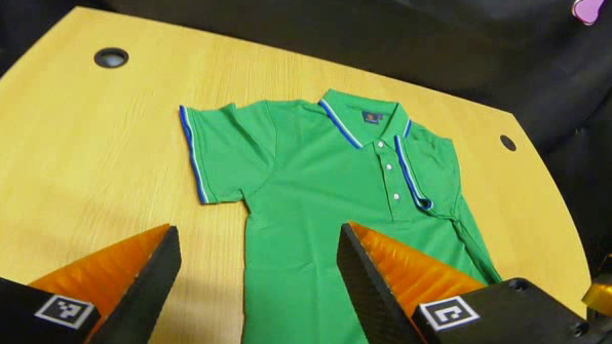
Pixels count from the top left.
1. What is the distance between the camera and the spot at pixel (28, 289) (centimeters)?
Roughly 7.0 centimeters from the viewpoint.
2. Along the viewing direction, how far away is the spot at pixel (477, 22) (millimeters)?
Estimated at 534 millimeters.
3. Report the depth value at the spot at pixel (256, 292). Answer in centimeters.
About 29.0 centimeters from the camera.
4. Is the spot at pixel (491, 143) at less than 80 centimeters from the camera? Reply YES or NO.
YES
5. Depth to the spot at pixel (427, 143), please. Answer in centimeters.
The spot at pixel (427, 143) sits about 53.5 centimeters away.
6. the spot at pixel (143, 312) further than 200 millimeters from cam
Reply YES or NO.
NO
